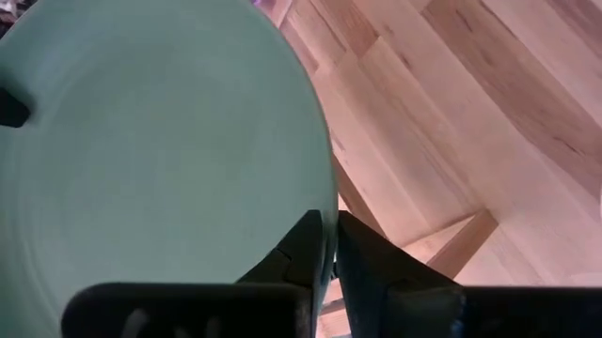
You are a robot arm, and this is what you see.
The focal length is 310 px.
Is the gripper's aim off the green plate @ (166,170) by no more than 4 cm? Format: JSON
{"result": false}

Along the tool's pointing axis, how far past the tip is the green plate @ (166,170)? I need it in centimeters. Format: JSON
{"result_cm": 4.7}

